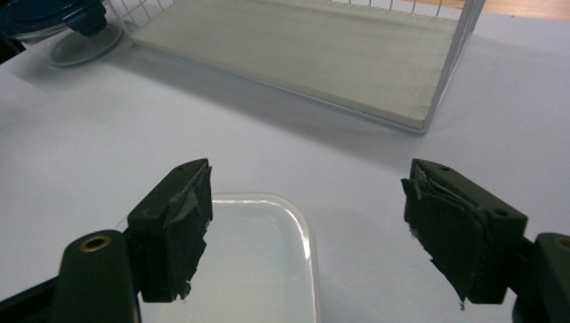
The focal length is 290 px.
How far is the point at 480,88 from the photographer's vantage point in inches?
10.40

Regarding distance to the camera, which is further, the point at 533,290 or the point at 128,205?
the point at 128,205

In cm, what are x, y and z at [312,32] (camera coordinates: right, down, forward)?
(3.2, -14.5, 33.1)

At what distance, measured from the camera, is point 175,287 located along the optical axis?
71mm

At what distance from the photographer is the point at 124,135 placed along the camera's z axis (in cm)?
30.2

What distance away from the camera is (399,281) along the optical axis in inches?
7.25

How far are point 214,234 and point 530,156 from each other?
247mm

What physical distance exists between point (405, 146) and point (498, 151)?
68 mm

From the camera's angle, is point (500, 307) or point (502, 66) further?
point (502, 66)

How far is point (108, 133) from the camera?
0.307 meters

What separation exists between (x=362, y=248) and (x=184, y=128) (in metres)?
0.203

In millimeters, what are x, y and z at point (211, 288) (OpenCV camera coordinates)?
(-50, 87, 199)

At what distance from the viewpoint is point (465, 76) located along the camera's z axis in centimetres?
27.5

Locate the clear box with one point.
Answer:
[248,260]

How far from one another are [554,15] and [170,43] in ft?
1.419

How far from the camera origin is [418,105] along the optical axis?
0.808 ft

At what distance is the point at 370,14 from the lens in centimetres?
33.5

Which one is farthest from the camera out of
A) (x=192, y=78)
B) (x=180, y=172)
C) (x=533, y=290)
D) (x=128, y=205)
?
(x=192, y=78)
